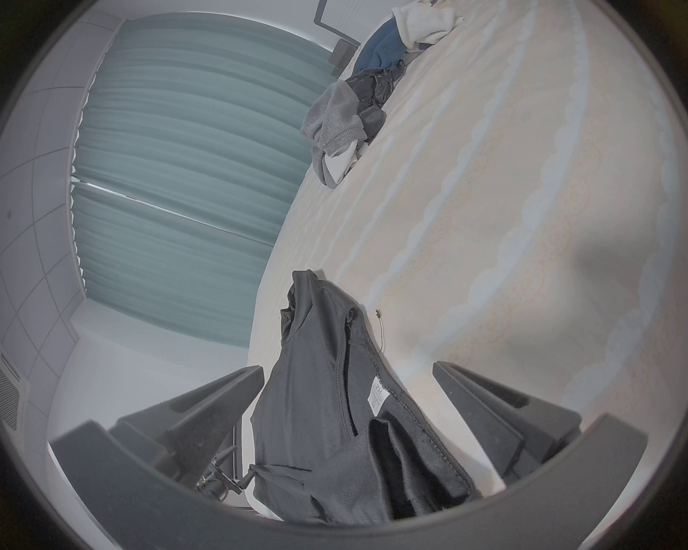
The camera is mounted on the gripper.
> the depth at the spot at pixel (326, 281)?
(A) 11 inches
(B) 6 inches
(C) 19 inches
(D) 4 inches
(A) 11 inches
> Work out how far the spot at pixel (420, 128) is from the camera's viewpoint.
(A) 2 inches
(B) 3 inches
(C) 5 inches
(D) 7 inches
(D) 7 inches
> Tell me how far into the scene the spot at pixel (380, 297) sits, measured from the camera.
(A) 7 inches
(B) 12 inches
(A) 7 inches
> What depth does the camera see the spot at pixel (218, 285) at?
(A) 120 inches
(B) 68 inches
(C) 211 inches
(B) 68 inches
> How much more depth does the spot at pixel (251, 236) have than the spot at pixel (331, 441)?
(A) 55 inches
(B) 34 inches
(A) 55 inches
